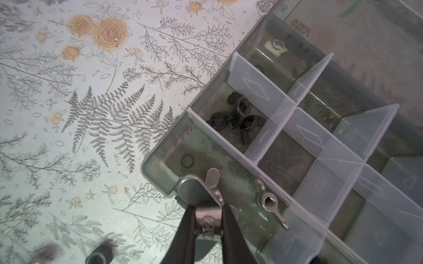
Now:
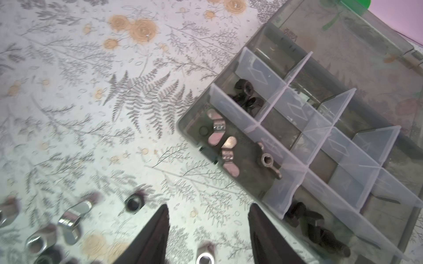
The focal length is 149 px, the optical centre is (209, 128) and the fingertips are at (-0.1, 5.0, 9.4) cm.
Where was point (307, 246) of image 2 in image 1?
out of view
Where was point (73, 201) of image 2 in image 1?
[25, 256]
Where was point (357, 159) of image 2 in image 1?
[397, 202]
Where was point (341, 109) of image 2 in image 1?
[377, 136]
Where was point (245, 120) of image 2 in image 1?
[236, 154]
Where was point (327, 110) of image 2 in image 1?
[352, 129]
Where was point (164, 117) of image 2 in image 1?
[136, 145]
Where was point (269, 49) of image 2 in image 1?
[272, 49]
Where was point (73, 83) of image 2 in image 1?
[24, 106]
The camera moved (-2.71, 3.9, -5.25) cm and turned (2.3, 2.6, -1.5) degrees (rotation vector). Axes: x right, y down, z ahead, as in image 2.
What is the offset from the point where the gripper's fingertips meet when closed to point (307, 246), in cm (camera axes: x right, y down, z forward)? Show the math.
In image 1: out of view, so can't triangulate
Depth ≈ 16.6 cm
Right of the camera ≈ 11.0 cm
Down from the camera ≈ 12.4 cm
From the fingertips = (right, down, depth) - fingertips = (11.0, 12.4, 16.6) - (-0.1, 5.0, 9.4) = (11.1, 7.4, 7.2) cm
Is that point where the fingertips would close? no
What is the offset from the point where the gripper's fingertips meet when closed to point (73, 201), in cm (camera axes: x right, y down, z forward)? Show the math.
In image 1: (25, 256)
Lens distortion: small
Without the rotation = (25, 256) rotated by (-2.3, -2.6, 1.5) degrees = (-4, 270)
Parallax in x = -4 - 73 = -77 px
Pixels from centre = -4 - 209 = -213 px
Depth = (focal length * move right - pixels from centre * move ahead) / parallax = (149 * (-2.71) - (-213) * (-5.25)) / (-77) = (-403.79 - 1118.25) / (-77) = -1522.04 / (-77) = 19.8 cm
Right of the camera ≈ -18.1 cm
Down from the camera ≈ 9.0 cm
From the fingertips = (right, down, depth) - fingertips = (-18.1, 9.0, 19.8) - (-0.1, 5.0, 9.4) = (-18.0, 4.0, 10.4) cm
Is that point where the fingertips would close? no
